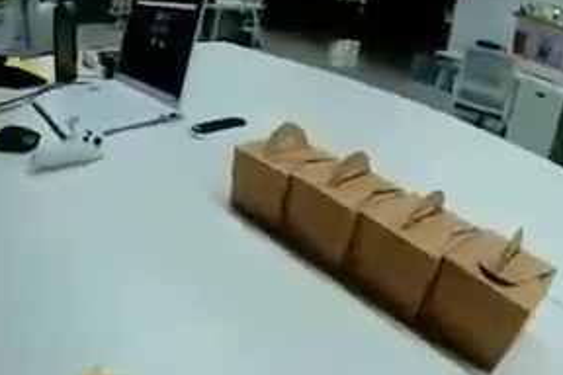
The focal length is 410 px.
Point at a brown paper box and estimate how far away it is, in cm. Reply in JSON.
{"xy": [329, 192], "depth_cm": 43.2}
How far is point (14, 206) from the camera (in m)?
0.483
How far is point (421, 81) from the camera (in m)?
4.923
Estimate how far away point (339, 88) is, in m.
1.210
